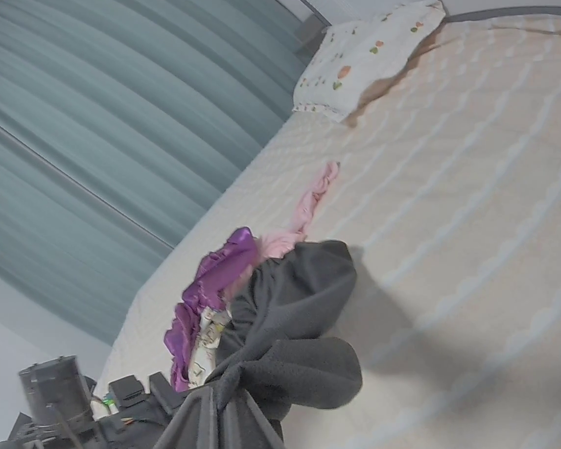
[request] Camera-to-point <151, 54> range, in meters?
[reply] Approximately 1.22 metres
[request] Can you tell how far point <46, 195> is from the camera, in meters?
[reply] Approximately 1.40 metres
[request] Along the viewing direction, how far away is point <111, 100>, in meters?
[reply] Approximately 1.27 metres
